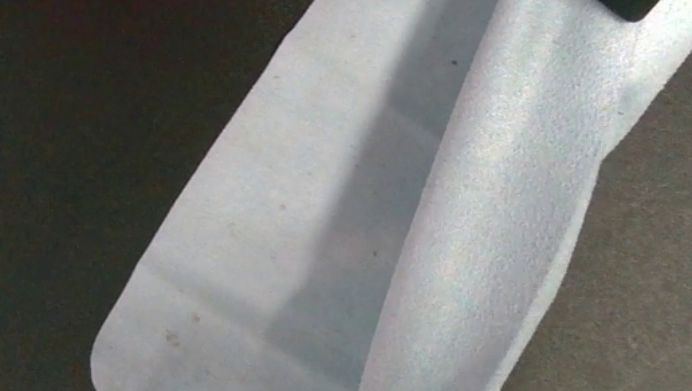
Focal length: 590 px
the surface at x=523, y=127 depth from viewpoint: 96 millimetres
the surface at x=362, y=97 depth from viewpoint: 118 millimetres
the surface at x=451, y=280 depth from viewpoint: 97 millimetres
the surface at x=136, y=38 depth from viewpoint: 120 millimetres
the surface at x=506, y=292 depth from viewpoint: 98 millimetres
the surface at x=499, y=237 depth from viewpoint: 97 millimetres
the surface at x=116, y=38 depth value: 121 millimetres
